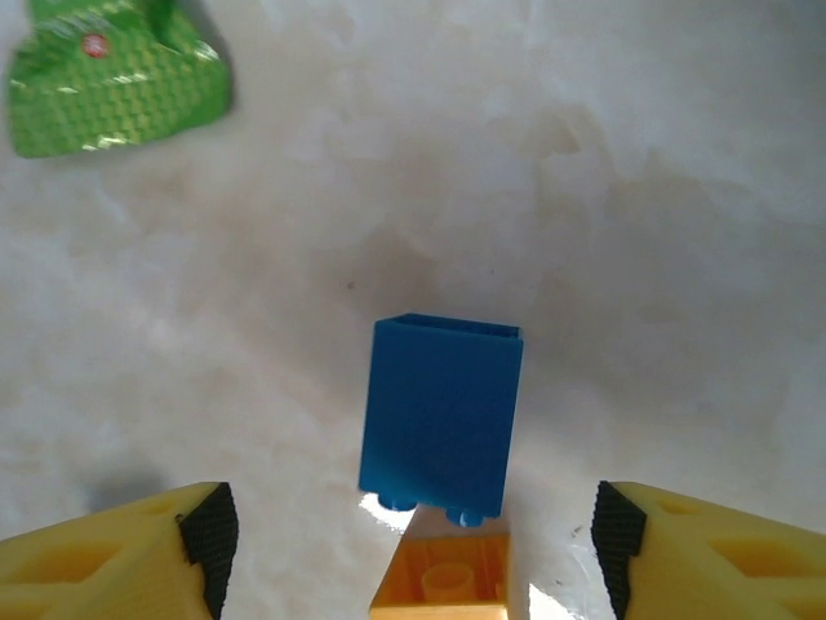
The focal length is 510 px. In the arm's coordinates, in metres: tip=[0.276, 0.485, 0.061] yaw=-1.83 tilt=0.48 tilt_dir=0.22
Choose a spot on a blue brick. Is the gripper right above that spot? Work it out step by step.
Blue brick: pixel (444, 416)
Where the gripper would land: (432, 479)
Gap right in the picture ≈ 0.002 m
Gap up in the picture ≈ 0.014 m
Picture right, in the arm's axes = (cos(yaw), sin(yaw)) = (cos(-1.83), sin(-1.83)) = (-0.256, -0.967)
Picture up, in the arm's axes = (-sin(yaw), cos(yaw)) = (0.967, -0.256)
Move = gap right * picture right + gap up * picture up = 0.002 * (-0.256, -0.967) + 0.014 * (0.967, -0.256) = (0.013, -0.006) m
Goal = tip + move = (0.276, 0.485) + (0.013, -0.006) = (0.289, 0.479) m
Distance to move = sqrt(0.013^2 + (-0.006)^2) = 0.014 m
Lined up (within 0.02 m)? 0.014 < 0.02, so yes
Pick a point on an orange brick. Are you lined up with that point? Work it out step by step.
Orange brick: pixel (445, 581)
Where the gripper would land: (432, 479)
Gap right in the picture ≈ 0.000 m
Gap up in the picture ≈ -0.029 m
Picture right, in the arm's axes = (cos(yaw), sin(yaw)) = (cos(-1.83), sin(-1.83)) = (-0.256, -0.967)
Picture up, in the arm's axes = (-sin(yaw), cos(yaw)) = (0.967, -0.256)
Move = gap right * picture right + gap up * picture up = 0.000 * (-0.256, -0.967) + (-0.029) * (0.967, -0.256) = (-0.028, 0.007) m
Goal = tip + move = (0.276, 0.485) + (-0.028, 0.007) = (0.248, 0.492) m
Distance to move = sqrt((-0.028)^2 + 0.007^2) = 0.029 m
Lined up (within 0.02 m)? 0.029 >= 0.02, so no
